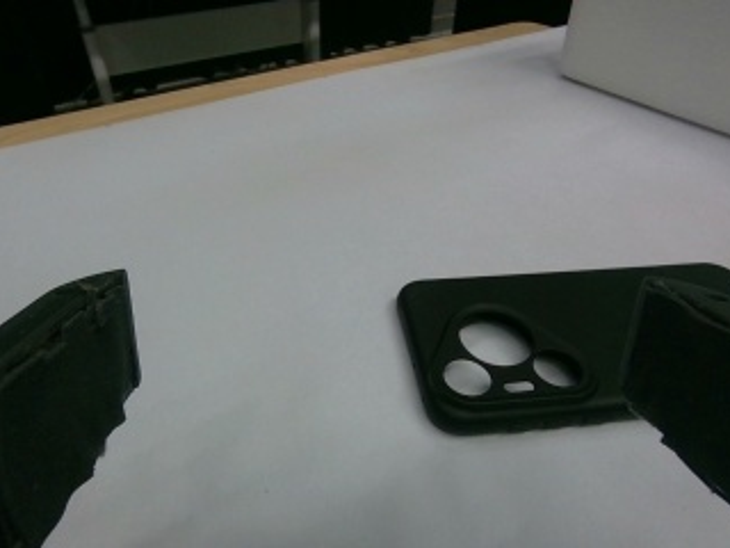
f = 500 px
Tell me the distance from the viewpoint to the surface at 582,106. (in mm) Roughly 426 mm from the viewpoint.
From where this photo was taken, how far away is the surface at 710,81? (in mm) Around 376 mm.
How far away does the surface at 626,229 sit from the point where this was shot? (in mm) 289 mm, roughly.
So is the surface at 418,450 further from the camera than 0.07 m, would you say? yes
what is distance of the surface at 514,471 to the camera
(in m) I'd estimate 0.172 m.
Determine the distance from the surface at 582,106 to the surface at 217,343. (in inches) ~14.6 in
